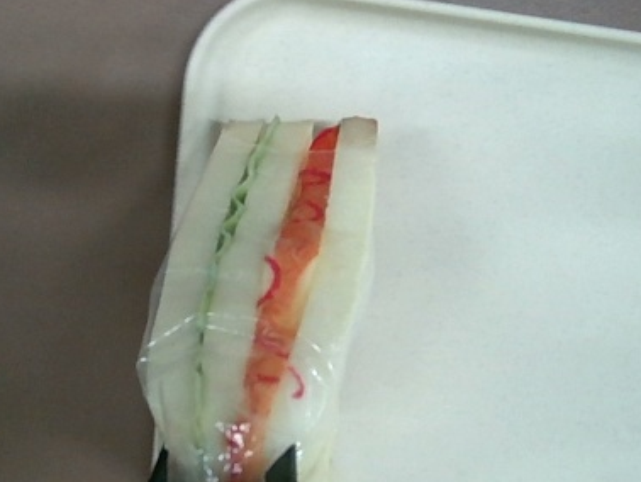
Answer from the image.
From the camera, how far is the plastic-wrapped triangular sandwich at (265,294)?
14.9 centimeters

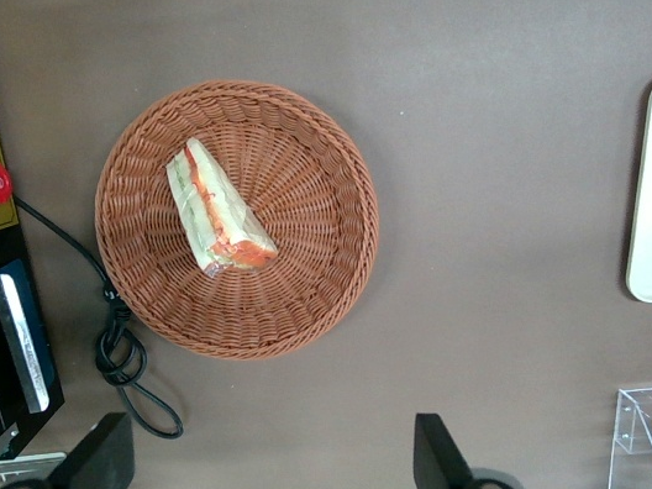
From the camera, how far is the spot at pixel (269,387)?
59.5 centimeters

